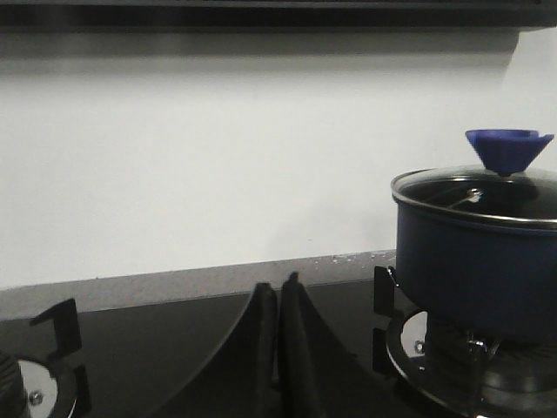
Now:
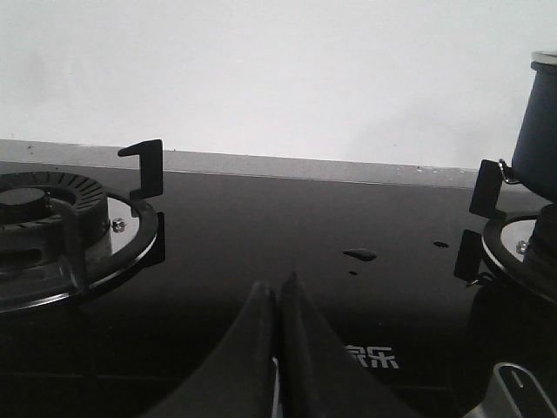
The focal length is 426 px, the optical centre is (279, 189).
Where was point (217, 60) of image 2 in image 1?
[130, 189]
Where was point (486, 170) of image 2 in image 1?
[378, 275]
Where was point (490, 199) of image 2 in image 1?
[387, 302]
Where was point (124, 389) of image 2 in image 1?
out of view
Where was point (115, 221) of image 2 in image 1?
[32, 395]
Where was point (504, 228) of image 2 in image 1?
[404, 326]
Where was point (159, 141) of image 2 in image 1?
[72, 300]
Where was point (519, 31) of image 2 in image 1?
[397, 130]
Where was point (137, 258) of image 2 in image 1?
out of view
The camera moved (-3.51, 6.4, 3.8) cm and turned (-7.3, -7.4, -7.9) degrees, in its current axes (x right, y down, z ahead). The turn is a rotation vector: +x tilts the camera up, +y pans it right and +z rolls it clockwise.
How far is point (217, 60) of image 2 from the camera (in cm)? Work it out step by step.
Same point in image 1: (130, 189)
Lens distortion: small
Corrected for the turn = (130, 189) rotated by (7.3, 7.4, 7.9) degrees = (193, 119)
Disparity in y = 119 − 60 = 59 px
Pixels from centre = 119 − 189 = -70 px
Depth = (focal length × move down − pixels from centre × move ahead) ÷ disparity = (426 × 6.4 − (-70) × 3.8) ÷ 59 = (2726.4 − (-266)) ÷ 59 = 2992.4 ÷ 59 = 50.7 cm
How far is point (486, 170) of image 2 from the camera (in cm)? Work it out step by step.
Same point in image 1: (378, 275)
Lens distortion: small
Corrected for the turn = (378, 275) rotated by (7.3, 7.4, 7.9) degrees = (426, 239)
Disparity in y = 239 − 170 = 69 px
Pixels from centre = 239 − 189 = 50 px
Depth = (focal length × move down − pixels from centre × move ahead) ÷ disparity = (426 × 6.4 − 50 × 3.8) ÷ 69 = (2726.4 − 190) ÷ 69 = 2536.4 ÷ 69 = 36.8 cm
